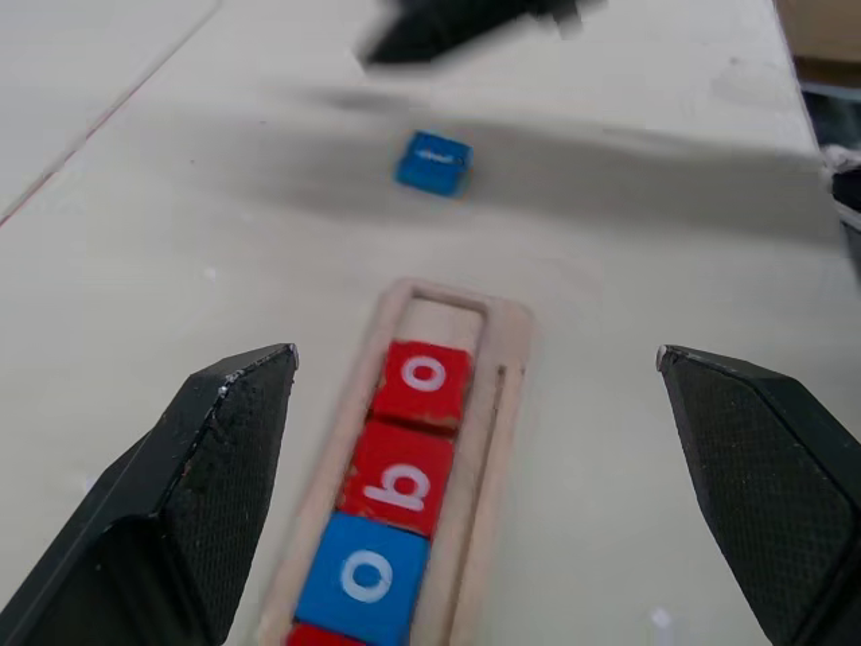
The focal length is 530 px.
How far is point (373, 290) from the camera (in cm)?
22.1
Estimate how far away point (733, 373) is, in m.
0.08
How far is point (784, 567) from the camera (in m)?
0.07
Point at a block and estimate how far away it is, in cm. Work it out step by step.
Location: (363, 582)
Edge pixels: (312, 564), (416, 596)
Span in the image = √((416 - 312)² + (596 - 564)²) = 109 px
True span ≈ 3.1 cm
Depth = focal length · true span / span in the image = 530 · 3.1 / 109 = 15.1 cm
